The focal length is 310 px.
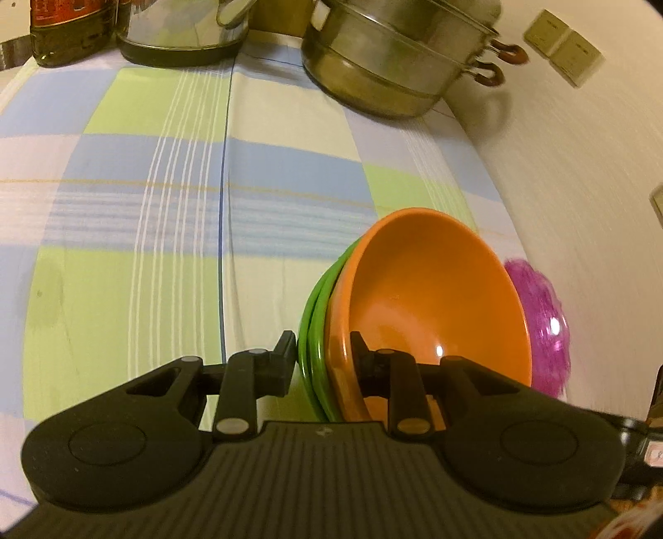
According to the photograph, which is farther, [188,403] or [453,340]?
[453,340]

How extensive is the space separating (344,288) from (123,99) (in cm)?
38.2

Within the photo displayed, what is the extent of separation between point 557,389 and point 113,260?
0.500 metres

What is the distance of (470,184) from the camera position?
470 millimetres

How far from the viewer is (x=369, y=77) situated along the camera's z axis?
379mm

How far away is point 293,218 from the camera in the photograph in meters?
0.306

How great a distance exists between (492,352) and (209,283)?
0.223 meters

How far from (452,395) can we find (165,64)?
49.1cm

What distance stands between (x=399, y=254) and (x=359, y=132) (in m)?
0.283

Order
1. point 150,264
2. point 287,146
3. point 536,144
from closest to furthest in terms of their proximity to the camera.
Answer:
1. point 150,264
2. point 287,146
3. point 536,144

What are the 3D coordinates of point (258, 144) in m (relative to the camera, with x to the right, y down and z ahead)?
(-0.074, -0.135, 0.336)

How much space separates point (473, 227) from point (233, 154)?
1.115 feet

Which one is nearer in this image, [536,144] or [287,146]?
[287,146]

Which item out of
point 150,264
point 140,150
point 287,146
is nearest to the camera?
point 150,264

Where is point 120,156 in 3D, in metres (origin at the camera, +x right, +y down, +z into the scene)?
(-0.213, -0.110, 0.263)

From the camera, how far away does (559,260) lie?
0.393 metres

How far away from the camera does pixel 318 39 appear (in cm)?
37.2

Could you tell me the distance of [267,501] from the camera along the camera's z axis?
0.131 feet

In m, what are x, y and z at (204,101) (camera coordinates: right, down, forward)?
(-0.151, -0.205, 0.340)

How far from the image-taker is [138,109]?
0.297 m

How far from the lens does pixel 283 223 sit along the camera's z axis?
0.299 metres

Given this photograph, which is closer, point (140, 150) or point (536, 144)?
point (140, 150)

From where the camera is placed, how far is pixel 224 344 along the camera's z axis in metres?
0.229
